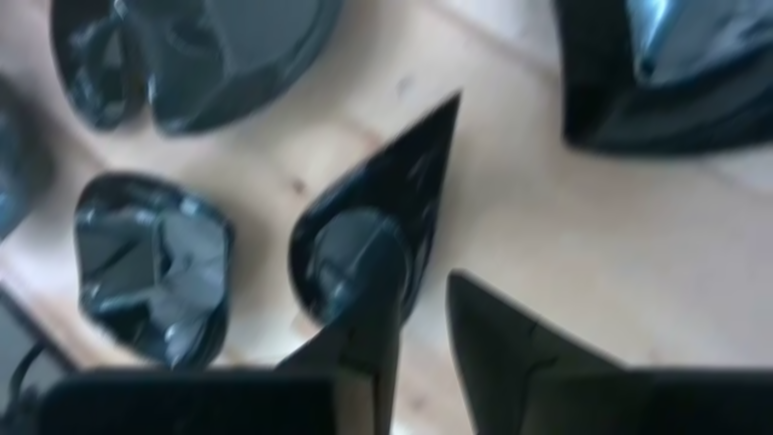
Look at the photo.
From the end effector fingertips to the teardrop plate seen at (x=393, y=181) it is 3.3 cm.
